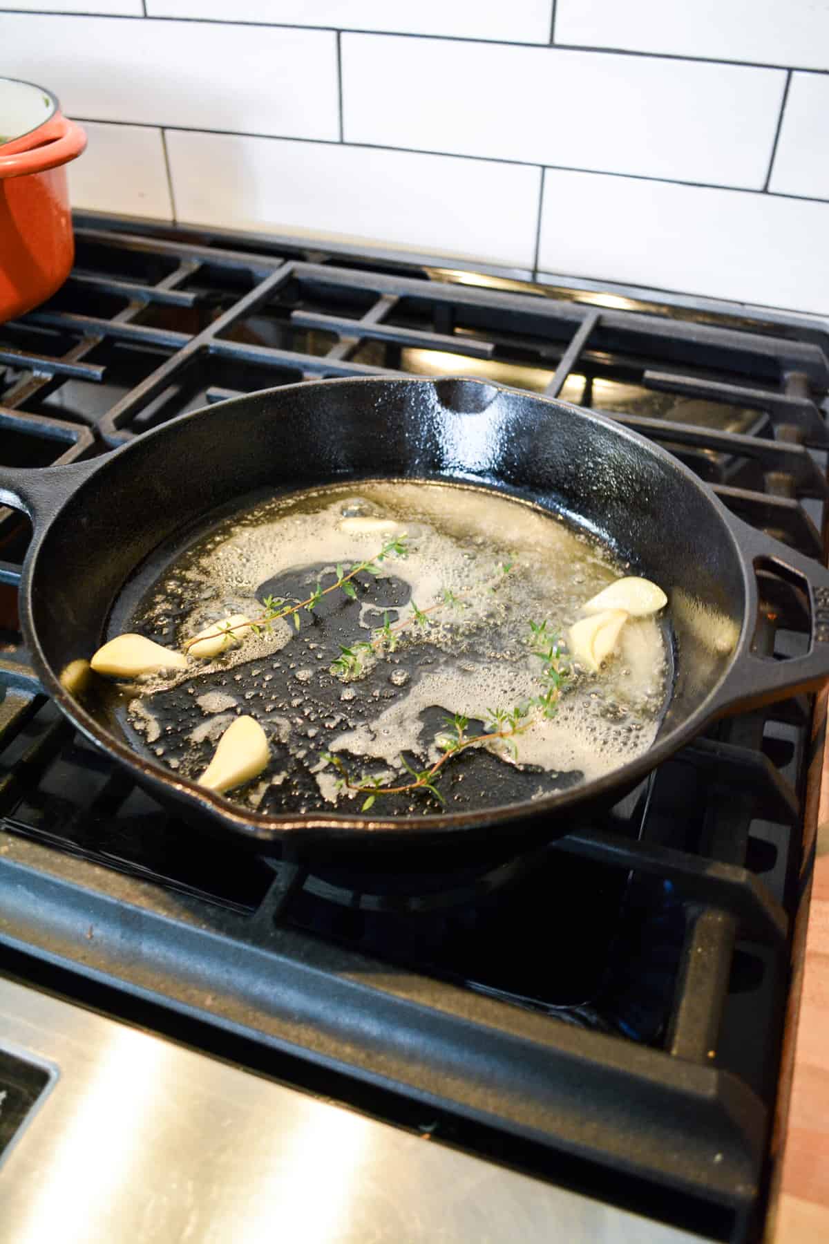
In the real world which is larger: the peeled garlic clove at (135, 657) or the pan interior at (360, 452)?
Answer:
The pan interior.
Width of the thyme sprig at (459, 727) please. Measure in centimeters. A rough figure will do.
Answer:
3cm.
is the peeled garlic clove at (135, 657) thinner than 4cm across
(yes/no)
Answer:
Yes.
